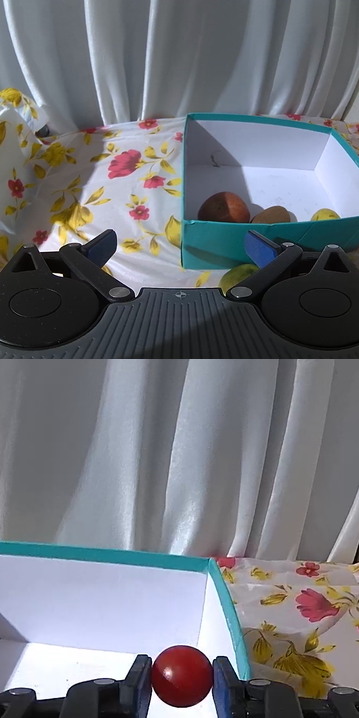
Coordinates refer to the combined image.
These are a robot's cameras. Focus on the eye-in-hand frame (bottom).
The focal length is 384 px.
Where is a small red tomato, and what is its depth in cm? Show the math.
Position in the image: (181, 676)
Edge pixels: (182, 645), (182, 707)
Size in pixels = 707 − 645 = 62 px
Actual size ≈ 2.2 cm
Distance = focal length × actual size / size in pixels = 384 × 2.2 / 62 = 13.6 cm
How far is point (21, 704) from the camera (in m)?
0.08
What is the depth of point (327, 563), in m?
0.63
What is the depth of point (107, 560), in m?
0.34
